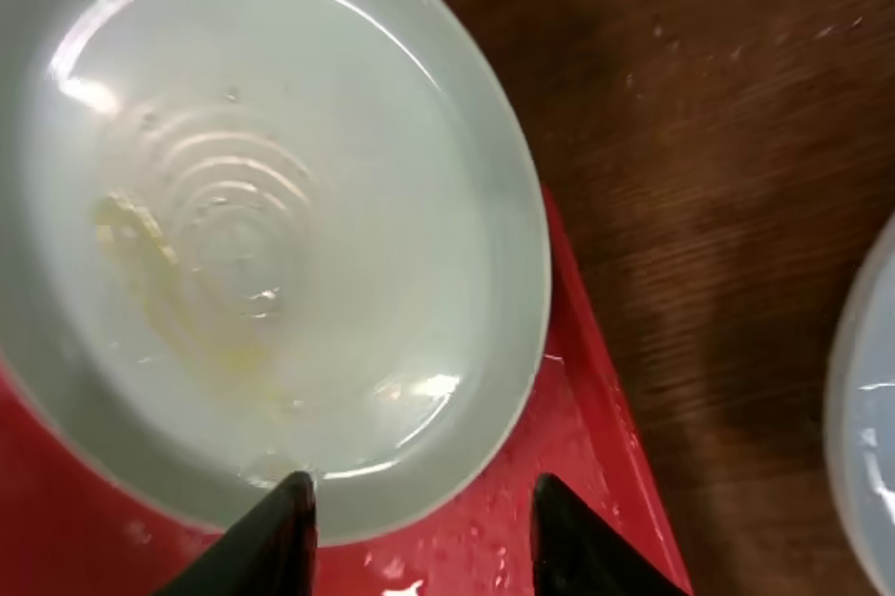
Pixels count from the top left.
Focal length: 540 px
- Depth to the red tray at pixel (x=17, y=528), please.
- It's about 25.3 centimetres away.
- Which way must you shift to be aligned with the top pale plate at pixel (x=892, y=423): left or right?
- Right, as far as I can tell.
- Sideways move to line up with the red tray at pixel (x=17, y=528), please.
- Estimate: 19.2 centimetres to the left.
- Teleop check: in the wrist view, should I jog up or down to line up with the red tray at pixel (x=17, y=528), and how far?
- Around 13.3 centimetres down, I think.
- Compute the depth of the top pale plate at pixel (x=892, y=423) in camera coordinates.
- Looks like 13.8 centimetres.
